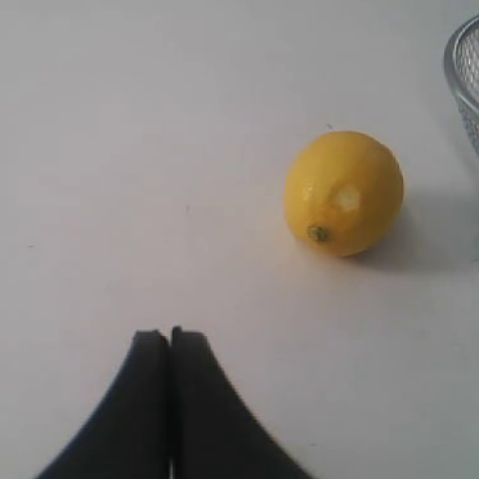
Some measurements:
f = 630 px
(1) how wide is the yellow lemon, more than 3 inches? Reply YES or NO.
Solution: NO
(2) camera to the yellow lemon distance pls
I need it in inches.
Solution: 11 inches
